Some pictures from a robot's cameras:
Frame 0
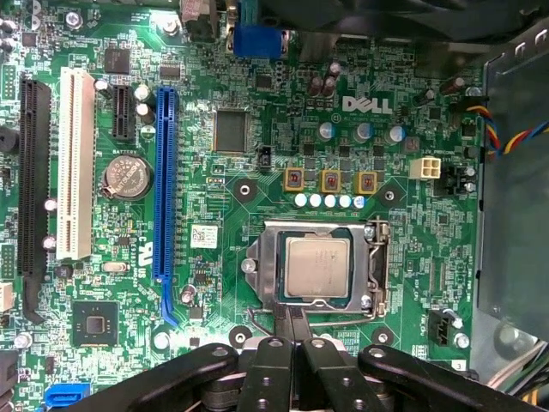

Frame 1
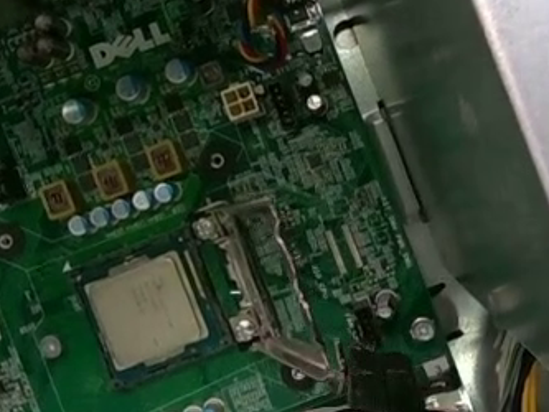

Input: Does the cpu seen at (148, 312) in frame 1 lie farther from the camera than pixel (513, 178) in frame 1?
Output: yes
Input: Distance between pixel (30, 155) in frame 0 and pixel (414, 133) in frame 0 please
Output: Estimated: 187 mm.
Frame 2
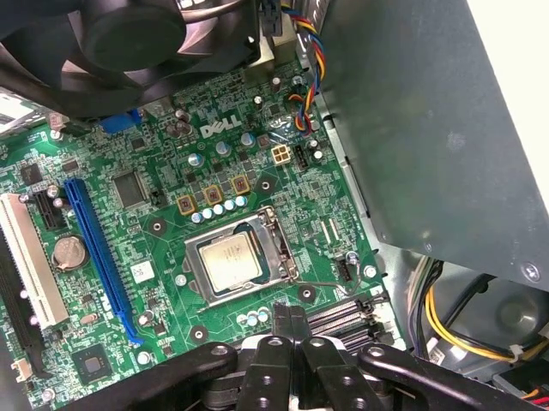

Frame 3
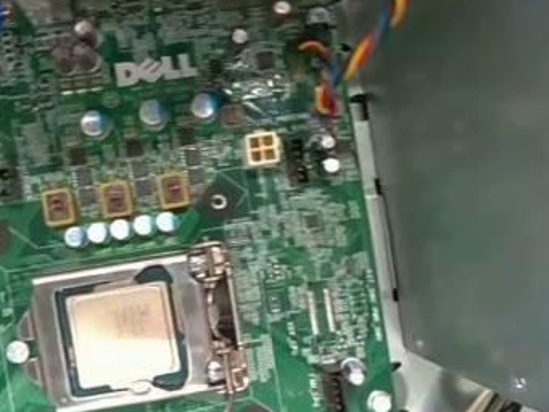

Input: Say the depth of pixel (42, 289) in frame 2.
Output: About 207 mm from the camera.
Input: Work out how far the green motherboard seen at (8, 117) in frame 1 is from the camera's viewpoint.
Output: About 226 mm from the camera.
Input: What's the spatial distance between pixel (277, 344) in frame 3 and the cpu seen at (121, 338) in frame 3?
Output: Best guess: 52 mm.
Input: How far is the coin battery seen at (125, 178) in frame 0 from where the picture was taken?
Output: Looks like 161 mm.
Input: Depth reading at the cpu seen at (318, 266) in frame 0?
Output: The camera is 170 mm from the cpu seen at (318, 266) in frame 0.
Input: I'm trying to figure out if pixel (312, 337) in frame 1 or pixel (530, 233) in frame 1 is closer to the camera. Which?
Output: Pixel (530, 233) in frame 1, by the look of it.
